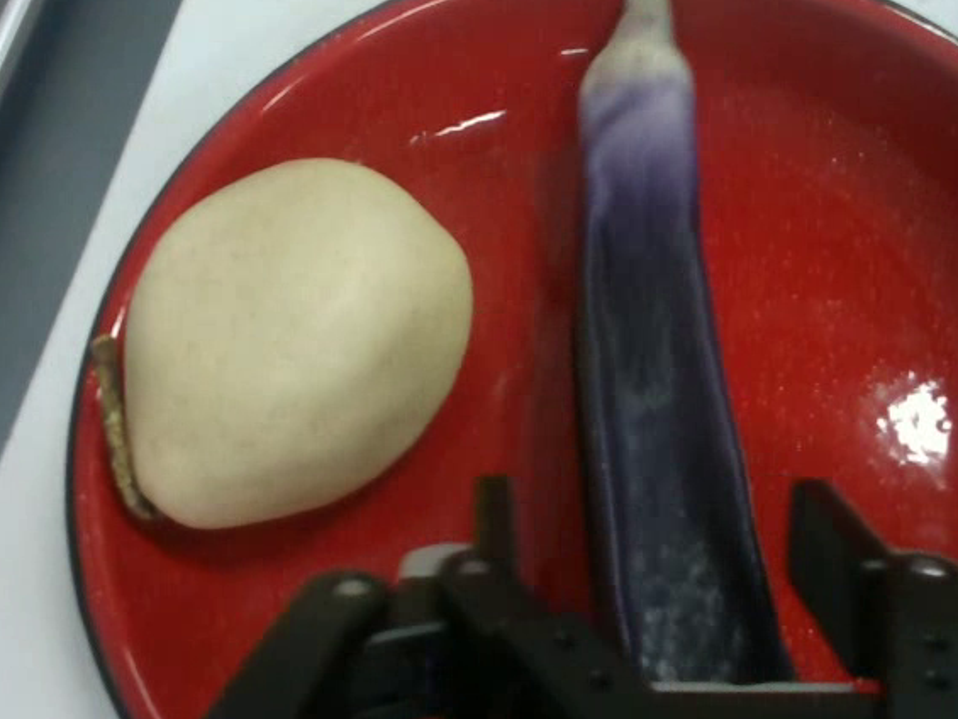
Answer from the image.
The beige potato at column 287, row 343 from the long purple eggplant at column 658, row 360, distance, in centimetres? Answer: It's about 8.0 centimetres.
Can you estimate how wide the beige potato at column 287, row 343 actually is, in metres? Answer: Approximately 0.086 metres.
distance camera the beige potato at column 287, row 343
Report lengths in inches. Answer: 8.1 inches or so.
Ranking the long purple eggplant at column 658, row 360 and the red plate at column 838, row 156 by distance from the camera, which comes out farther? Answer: The red plate, I'd say.
